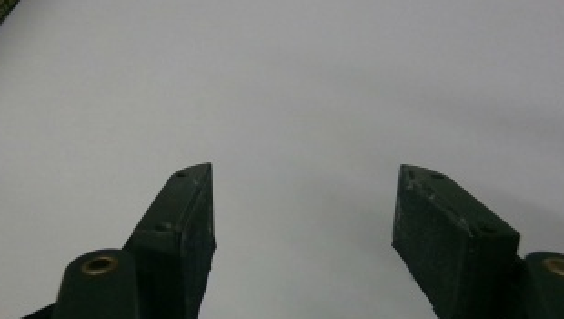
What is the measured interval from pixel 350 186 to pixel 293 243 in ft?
0.122

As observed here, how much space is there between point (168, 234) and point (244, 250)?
0.405 ft

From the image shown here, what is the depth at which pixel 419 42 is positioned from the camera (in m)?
0.204

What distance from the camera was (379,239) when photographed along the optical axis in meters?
0.173

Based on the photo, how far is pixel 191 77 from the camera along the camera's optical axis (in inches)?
9.64

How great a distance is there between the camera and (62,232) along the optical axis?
229 millimetres

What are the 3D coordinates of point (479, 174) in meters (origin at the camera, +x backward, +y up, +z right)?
(-0.170, -0.006, 0.084)

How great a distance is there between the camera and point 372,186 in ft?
0.600

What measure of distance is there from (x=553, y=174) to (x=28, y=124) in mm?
315

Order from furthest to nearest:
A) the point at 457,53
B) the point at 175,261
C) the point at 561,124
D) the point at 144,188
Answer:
the point at 144,188 > the point at 457,53 > the point at 561,124 > the point at 175,261

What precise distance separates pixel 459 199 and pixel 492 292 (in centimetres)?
1.9

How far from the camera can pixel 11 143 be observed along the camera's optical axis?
27.5cm

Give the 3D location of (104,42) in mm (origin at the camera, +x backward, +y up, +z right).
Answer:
(-285, 85, -129)

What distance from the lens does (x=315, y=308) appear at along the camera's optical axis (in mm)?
169

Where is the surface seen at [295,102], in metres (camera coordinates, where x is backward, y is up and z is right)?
(-0.214, 0.030, 0.007)

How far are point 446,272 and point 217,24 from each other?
0.221 metres

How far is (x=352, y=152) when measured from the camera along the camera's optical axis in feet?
0.632

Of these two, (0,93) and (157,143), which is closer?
(157,143)

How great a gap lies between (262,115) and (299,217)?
6.2 centimetres

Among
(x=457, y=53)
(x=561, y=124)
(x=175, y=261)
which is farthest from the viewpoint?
(x=457, y=53)

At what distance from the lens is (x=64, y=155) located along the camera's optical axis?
254 mm

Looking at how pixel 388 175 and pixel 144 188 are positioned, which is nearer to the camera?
pixel 388 175

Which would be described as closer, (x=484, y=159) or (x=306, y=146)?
(x=484, y=159)
